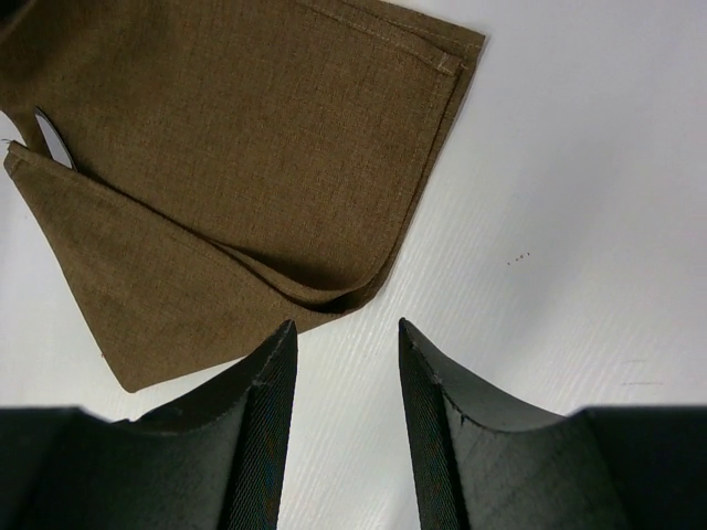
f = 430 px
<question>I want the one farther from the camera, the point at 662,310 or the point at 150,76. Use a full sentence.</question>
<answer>Between the point at 662,310 and the point at 150,76, the object deeper in the scene is the point at 150,76.</answer>
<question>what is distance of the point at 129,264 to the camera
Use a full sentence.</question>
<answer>Looking through the camera, the point at 129,264 is about 33.5 centimeters away.</answer>
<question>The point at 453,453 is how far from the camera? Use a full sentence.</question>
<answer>The point at 453,453 lies at roughly 6.9 centimeters from the camera.</answer>
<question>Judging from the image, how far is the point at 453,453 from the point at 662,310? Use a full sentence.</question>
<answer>The straight-line distance between the point at 453,453 and the point at 662,310 is 22.5 centimeters.</answer>
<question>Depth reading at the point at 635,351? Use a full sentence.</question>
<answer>The distance from the camera to the point at 635,351 comes out to 24.1 centimeters.</answer>
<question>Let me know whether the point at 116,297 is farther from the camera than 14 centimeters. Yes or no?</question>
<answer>yes</answer>
